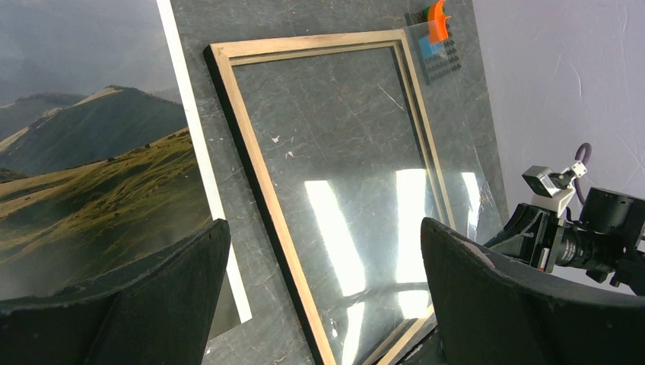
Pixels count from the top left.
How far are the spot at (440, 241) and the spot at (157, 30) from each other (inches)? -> ~12.4 inches
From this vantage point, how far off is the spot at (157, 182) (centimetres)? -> ~29.2 centimetres
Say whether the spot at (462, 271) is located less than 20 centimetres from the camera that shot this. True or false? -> True
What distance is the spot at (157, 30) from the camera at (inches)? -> ~11.9 inches
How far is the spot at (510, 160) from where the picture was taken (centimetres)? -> ~79.7 centimetres
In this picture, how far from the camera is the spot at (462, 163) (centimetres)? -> ~65.9 centimetres
